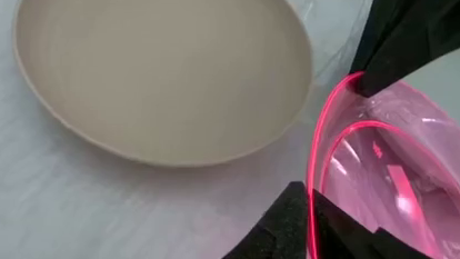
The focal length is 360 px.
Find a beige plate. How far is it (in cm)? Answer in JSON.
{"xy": [162, 43], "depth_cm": 26.7}
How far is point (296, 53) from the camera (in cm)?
27.5
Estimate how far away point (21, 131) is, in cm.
20.9
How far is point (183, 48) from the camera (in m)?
0.27
